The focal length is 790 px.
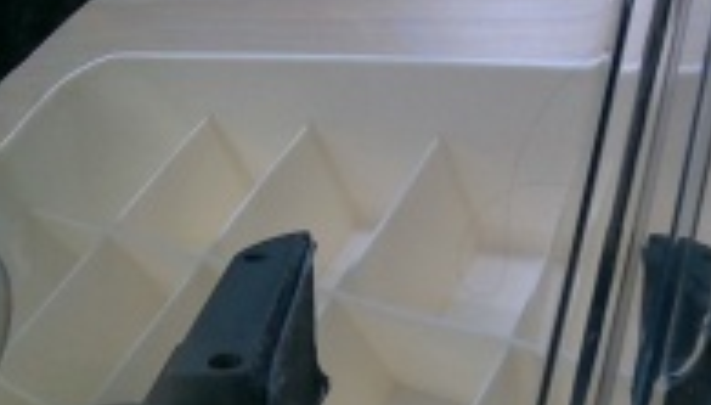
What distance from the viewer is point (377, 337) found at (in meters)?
0.225

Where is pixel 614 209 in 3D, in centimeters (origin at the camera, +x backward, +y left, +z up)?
(-8.4, -2.8, -0.1)

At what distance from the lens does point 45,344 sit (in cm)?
27.4

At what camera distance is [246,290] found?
8.9 cm

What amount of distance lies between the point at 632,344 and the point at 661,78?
29mm

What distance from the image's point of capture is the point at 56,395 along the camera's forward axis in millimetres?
270

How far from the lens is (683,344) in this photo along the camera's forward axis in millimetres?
81

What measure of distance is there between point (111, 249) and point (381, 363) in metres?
0.114

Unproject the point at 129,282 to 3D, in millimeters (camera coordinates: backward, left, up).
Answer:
(-290, 81, -29)

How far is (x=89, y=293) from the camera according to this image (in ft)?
0.938

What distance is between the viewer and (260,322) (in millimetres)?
81

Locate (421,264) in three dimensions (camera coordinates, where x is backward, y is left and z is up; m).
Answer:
(-0.239, -0.020, -0.019)

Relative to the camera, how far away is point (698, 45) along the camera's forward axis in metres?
0.085

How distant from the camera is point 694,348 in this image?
3.19 inches
